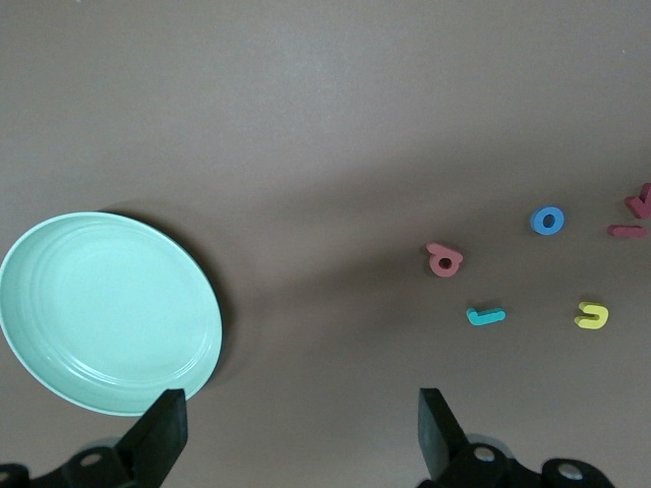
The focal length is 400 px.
The plate near (109,310) sits 36.2 cm from the camera.
Relative to the end effector, the plate near (109,310) falls on the left.
